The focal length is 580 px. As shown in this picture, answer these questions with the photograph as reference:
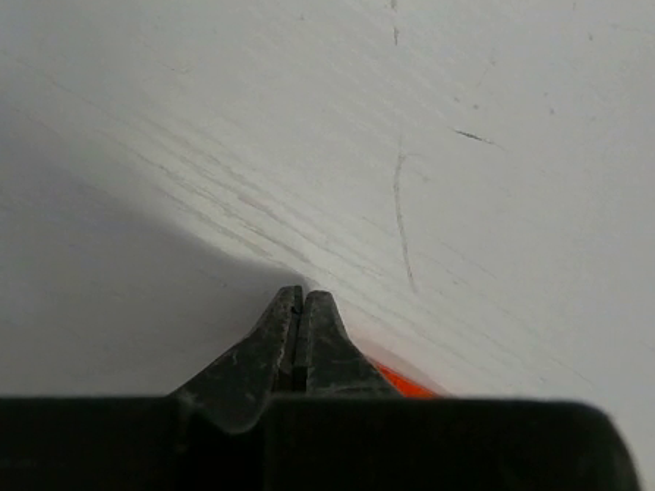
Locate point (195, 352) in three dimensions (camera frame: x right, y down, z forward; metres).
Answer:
(-0.033, 0.027, 0.145)

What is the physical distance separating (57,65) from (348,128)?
0.07 metres

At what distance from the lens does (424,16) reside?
0.508ft

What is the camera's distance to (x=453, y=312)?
0.17m

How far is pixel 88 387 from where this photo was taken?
13.6cm

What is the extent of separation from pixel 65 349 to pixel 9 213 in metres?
0.03

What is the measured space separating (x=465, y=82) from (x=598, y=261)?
8.0 cm

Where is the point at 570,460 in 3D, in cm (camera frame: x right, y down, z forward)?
(1.4, 1.2, 3.2)

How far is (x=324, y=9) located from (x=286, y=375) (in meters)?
0.10

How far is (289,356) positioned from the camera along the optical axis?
99 millimetres

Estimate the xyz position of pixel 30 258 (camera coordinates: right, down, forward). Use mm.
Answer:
(-66, 3, 127)

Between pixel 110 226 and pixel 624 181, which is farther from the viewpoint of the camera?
pixel 624 181

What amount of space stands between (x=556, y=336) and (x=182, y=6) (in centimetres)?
15.2

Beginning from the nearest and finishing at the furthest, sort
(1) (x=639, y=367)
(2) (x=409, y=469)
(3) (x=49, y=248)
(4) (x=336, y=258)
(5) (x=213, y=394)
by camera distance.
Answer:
1. (2) (x=409, y=469)
2. (5) (x=213, y=394)
3. (3) (x=49, y=248)
4. (4) (x=336, y=258)
5. (1) (x=639, y=367)

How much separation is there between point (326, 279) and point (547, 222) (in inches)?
3.04

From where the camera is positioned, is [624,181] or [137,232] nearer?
[137,232]

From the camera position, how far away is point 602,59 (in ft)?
0.59

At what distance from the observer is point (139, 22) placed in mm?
128

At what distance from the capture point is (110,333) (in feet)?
0.45

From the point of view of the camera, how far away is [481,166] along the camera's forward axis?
169mm

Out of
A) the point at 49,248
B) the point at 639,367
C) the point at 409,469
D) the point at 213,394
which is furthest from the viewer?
the point at 639,367

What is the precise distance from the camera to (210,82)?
13.6cm
